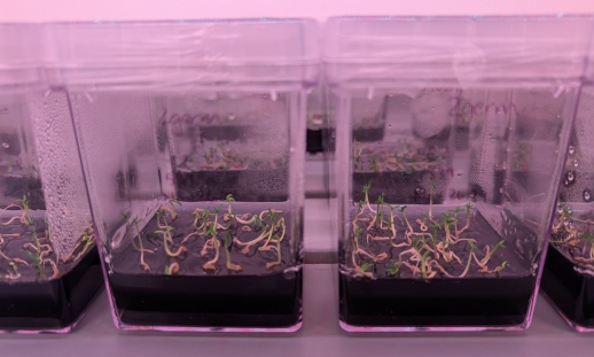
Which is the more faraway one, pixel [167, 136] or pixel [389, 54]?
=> Pixel [167, 136]
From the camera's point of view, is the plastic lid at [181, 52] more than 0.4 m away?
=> No
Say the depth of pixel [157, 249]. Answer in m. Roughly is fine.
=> About 0.21 m
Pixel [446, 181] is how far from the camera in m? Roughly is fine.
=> About 0.24 m
